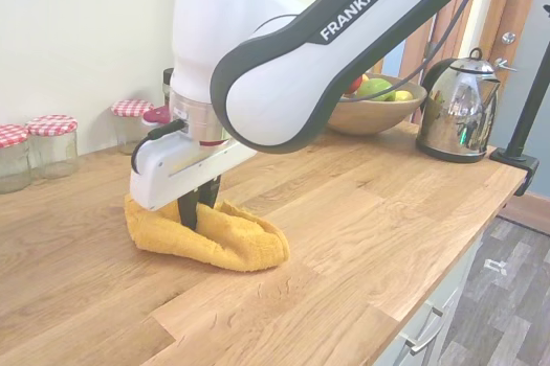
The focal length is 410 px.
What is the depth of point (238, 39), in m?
0.40
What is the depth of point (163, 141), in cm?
44.1
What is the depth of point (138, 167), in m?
0.43
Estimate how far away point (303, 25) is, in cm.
29.1
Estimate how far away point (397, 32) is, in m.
0.28
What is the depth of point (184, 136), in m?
0.46
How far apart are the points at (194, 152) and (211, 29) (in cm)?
14.4
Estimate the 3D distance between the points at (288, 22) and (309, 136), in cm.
11.6
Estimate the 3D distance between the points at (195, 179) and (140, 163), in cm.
8.5
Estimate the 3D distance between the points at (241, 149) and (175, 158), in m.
0.12
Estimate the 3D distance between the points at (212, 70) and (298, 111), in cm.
13.2
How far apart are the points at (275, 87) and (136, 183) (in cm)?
21.8
